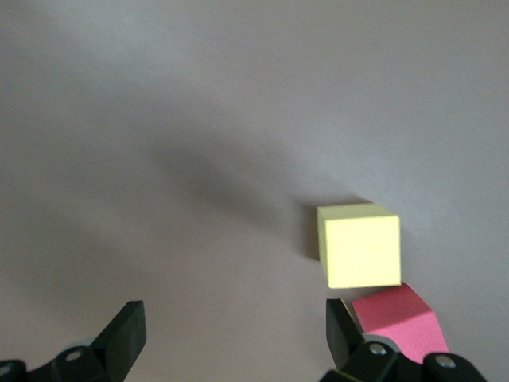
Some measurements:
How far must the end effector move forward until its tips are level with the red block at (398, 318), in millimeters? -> 102 millimeters
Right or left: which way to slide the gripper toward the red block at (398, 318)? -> right
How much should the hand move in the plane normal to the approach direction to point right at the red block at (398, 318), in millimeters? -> right by 140 millimeters, then down by 66 millimeters
